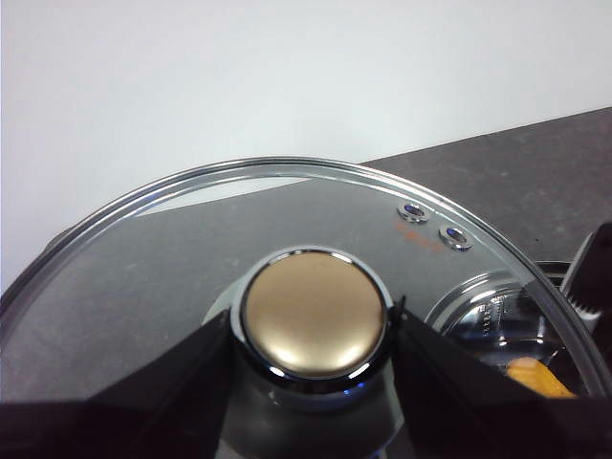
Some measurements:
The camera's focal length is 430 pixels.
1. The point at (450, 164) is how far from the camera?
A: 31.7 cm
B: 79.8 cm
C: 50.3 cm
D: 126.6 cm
B: 79.8 cm
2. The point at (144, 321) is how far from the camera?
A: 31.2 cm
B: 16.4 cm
B: 16.4 cm
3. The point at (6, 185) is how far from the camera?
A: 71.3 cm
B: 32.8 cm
A: 71.3 cm
